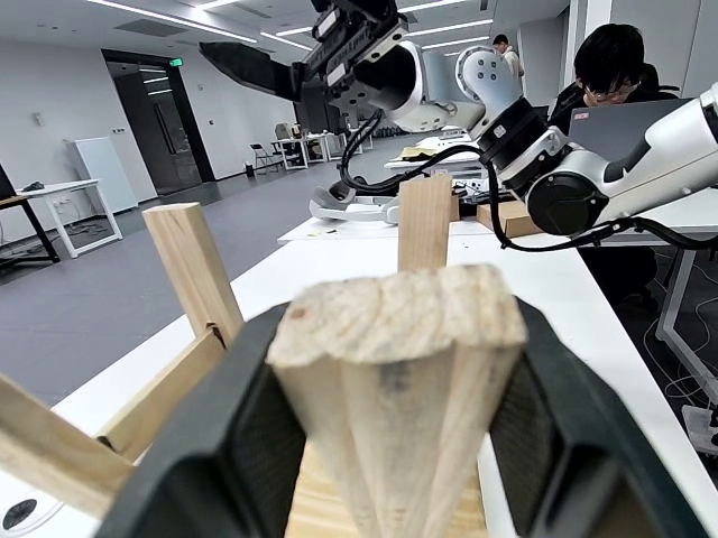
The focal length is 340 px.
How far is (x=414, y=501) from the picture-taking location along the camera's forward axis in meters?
0.09

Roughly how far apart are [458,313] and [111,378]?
57.3 centimetres

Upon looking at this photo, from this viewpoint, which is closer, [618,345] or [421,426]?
[421,426]

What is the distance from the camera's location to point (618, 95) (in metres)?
0.98

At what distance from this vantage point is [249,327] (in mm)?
73

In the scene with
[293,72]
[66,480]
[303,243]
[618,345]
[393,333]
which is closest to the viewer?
[393,333]

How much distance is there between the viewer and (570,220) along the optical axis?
1.033ft

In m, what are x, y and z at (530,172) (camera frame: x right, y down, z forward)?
(0.140, -0.107, 0.317)

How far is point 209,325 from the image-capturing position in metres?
0.28

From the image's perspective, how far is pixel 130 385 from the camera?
17.87 inches

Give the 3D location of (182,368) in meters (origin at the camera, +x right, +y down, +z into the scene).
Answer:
(-0.146, 0.060, 0.251)

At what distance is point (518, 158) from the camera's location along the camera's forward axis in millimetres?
316

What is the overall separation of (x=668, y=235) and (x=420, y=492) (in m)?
0.34

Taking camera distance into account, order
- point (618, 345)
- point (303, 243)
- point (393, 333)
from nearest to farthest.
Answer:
1. point (393, 333)
2. point (618, 345)
3. point (303, 243)

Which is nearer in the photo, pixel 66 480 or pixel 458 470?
pixel 458 470

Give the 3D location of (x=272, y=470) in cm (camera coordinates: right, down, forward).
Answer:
(-2.0, 3.4, 6.2)

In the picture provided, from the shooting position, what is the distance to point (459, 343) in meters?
0.06

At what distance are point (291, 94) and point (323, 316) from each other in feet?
0.97

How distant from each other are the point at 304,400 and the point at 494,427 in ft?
0.14

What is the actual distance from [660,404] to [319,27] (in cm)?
45.7

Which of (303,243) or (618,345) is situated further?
(303,243)

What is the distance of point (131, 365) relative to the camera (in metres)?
0.49

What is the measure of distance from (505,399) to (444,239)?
0.18 meters
